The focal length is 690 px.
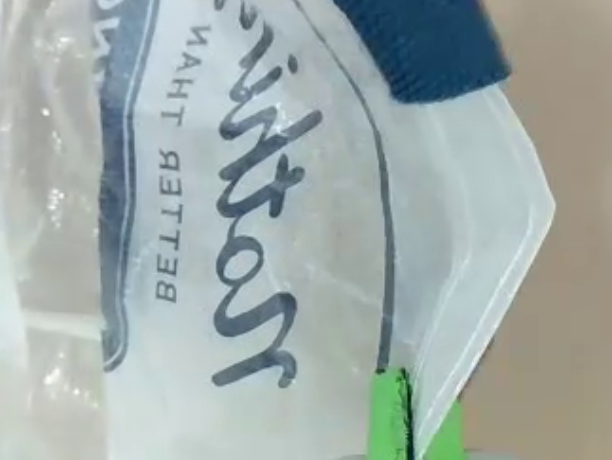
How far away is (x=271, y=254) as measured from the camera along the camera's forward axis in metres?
0.141

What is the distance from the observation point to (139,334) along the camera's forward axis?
0.169 meters

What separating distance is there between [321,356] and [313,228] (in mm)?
26

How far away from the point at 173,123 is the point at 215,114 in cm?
1.2

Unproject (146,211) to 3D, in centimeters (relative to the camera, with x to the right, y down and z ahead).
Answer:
(-3.7, -0.5, 15.8)

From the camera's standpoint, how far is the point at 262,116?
13.8cm

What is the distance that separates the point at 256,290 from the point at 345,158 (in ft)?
0.114

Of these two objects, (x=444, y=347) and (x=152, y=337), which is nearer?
(x=444, y=347)

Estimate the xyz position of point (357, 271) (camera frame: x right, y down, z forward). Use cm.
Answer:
(1.0, 0.8, 13.1)

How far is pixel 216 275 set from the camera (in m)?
0.149

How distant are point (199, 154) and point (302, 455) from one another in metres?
0.069

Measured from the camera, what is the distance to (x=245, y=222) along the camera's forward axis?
14.4cm

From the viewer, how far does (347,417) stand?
135 mm

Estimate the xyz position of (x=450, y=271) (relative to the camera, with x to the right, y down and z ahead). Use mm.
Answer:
(26, 7, 121)

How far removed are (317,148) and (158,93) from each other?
0.141ft

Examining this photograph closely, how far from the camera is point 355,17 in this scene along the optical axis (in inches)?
4.60

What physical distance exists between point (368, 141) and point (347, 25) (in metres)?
0.022

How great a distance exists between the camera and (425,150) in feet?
0.397

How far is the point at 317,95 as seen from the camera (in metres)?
0.130
